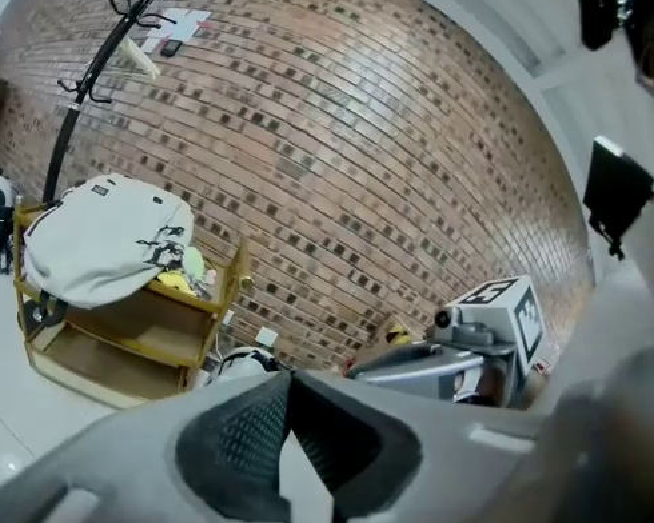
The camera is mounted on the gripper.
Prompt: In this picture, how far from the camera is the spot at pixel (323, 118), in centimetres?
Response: Approximately 73.7 centimetres.

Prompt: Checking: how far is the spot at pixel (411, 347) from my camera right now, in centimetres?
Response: Roughly 18.1 centimetres from the viewpoint.

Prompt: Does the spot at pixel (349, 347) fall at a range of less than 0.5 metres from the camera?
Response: nope

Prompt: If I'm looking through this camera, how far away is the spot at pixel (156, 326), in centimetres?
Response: The depth is 49.1 centimetres.

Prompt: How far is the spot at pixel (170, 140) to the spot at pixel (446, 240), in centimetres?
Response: That's roughly 134.4 centimetres.

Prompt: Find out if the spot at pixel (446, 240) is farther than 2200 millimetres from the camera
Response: nope

